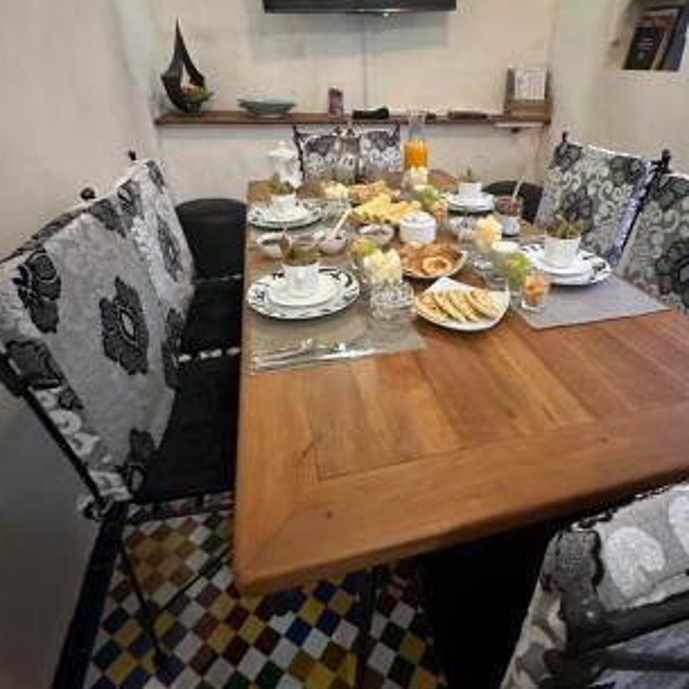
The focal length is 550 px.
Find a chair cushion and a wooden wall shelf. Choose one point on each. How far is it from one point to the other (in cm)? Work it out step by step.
Chair cushion: at (86, 337), depth ~ 101.4 cm
Wooden wall shelf: at (324, 118), depth ~ 305.2 cm
Difference across the image ~ 105.6 cm
Depth difference = 305.2 - 101.4 = 203.8 cm
Straight-line distance = sqrt(difference across the image**2 + depth difference**2) = sqrt(105.6**2 + 203.8**2) = 229.5 cm
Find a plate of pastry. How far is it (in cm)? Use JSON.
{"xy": [461, 306], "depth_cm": 113.2}
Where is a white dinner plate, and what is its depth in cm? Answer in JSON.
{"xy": [303, 310], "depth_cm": 113.8}
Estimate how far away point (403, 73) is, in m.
3.19
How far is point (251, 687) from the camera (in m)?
1.20
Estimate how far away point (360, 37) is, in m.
3.09
